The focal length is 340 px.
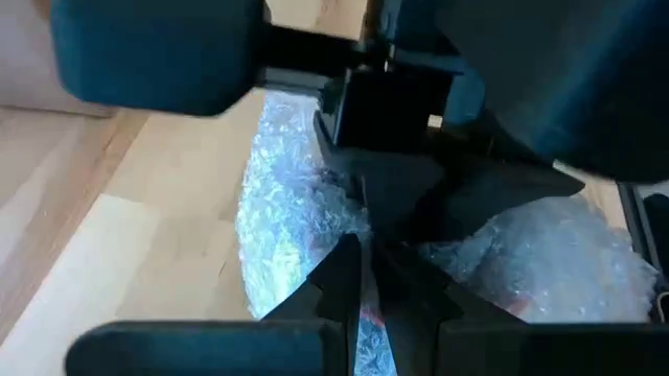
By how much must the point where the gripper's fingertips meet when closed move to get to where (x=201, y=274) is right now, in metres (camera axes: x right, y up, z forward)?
(-0.084, -0.026, 0.074)

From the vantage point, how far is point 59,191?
193 mm

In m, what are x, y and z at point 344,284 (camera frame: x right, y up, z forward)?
(0.001, -0.020, 0.072)

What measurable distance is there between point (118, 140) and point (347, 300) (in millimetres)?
209

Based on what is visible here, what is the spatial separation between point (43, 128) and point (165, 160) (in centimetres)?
8.2

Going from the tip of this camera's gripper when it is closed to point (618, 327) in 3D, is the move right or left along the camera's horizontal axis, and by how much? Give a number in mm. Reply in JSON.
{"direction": "right", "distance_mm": 19}

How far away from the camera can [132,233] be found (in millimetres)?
188

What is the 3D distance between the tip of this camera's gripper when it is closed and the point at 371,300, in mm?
15

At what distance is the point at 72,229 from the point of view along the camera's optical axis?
0.607 ft

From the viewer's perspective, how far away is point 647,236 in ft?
0.762

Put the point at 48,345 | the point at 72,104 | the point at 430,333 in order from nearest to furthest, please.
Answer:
the point at 430,333
the point at 48,345
the point at 72,104

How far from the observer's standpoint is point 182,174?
0.678 ft

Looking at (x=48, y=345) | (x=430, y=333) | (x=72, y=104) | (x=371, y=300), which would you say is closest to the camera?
(x=430, y=333)

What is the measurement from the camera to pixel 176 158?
212 mm

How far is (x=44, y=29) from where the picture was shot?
202mm

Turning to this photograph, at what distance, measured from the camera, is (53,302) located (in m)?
0.170

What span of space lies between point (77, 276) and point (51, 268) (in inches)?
0.56

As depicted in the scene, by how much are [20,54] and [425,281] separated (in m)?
0.274

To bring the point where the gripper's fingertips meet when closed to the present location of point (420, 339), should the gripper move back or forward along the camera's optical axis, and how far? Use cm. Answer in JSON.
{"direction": "back", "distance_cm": 4.4}

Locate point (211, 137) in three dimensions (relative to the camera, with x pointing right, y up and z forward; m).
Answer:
(-0.083, 0.036, 0.223)

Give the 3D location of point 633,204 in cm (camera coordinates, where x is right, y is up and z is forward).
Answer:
(21.6, -0.9, 24.4)

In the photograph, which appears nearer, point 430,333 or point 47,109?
point 430,333

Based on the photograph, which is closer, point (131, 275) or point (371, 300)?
point (371, 300)

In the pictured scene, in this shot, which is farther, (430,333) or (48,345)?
(48,345)

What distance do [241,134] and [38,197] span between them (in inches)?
4.72

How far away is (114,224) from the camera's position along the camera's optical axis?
189 millimetres

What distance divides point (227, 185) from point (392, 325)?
153 millimetres
